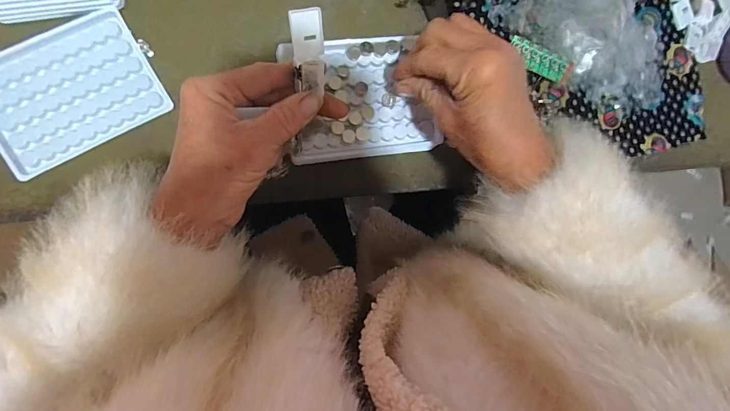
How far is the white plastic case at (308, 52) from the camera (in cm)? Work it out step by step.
Endpoints: (311, 7), (320, 98)
Real span ≈ 5.8 cm
Span in the image = √((320 - 311)² + (98 - 7)²) = 91 px
Focal length ≈ 370 px
Depth = focal length · real span / span in the image = 370 · 5.8 / 91 = 23.6 cm
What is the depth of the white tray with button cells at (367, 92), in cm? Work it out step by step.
Endpoints: (299, 137), (443, 138)
Real span ≈ 12.2 cm
Span in the image = √((443 - 299)² + (138 - 137)²) = 144 px
Depth = focal length · real span / span in the image = 370 · 12.2 / 144 = 31.3 cm
